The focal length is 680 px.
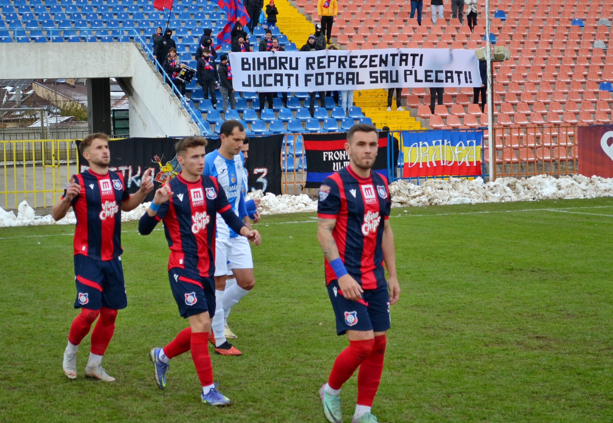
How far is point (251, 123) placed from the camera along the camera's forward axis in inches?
848

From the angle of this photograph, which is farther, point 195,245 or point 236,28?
point 236,28

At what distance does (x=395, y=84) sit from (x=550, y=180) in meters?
6.35

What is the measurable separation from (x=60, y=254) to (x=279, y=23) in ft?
60.2

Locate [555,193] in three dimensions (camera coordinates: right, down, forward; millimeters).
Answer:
(6478, -471, 17812)

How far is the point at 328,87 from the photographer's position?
2184 centimetres

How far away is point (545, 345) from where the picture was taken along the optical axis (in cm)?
599

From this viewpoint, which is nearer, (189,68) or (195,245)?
(195,245)

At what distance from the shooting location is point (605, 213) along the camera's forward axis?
1478 cm

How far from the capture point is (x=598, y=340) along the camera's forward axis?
6078mm

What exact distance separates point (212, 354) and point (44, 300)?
299 cm

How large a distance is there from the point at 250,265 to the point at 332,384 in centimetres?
205

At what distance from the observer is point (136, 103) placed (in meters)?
23.9

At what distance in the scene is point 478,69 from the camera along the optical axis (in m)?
22.6

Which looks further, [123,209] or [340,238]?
[123,209]

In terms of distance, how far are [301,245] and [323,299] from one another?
363cm

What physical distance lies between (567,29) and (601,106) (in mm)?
5939

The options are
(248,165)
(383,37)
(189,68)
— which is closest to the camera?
(248,165)

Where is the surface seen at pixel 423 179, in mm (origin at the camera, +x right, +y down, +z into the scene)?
(3309, -904, 19359)

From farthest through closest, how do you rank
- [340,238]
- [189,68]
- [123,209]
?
1. [189,68]
2. [123,209]
3. [340,238]

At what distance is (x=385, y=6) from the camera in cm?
2966

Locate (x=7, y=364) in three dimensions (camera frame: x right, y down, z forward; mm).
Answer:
(-2490, 1274, 5695)

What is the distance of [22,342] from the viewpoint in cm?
634
